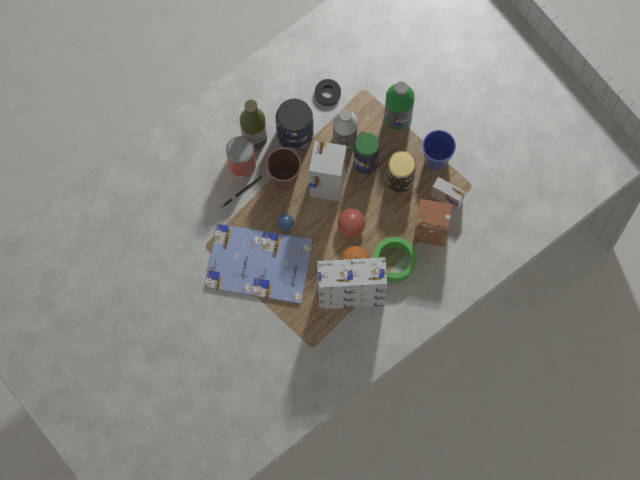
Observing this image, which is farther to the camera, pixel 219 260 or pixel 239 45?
pixel 239 45

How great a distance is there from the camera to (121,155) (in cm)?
437.8

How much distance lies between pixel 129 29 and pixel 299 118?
1.21 meters

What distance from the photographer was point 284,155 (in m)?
4.30

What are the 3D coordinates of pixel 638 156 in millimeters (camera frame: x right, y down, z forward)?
(761, -200, 4374)

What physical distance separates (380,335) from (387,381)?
784 mm

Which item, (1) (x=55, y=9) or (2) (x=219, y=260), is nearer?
(2) (x=219, y=260)

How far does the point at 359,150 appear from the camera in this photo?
4229 mm

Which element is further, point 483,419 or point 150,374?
point 483,419

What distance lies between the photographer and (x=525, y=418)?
4994 mm

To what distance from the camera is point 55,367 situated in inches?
166.89

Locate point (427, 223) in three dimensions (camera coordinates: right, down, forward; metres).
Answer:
(0.246, -0.038, 4.191)

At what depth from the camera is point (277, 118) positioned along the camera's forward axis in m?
4.26

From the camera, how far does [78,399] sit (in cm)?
421.8

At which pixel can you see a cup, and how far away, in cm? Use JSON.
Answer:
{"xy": [438, 149], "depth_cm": 437.5}

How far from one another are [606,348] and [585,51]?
3.472 ft

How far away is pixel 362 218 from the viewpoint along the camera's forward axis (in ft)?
14.03

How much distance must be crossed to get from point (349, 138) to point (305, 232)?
0.803 feet
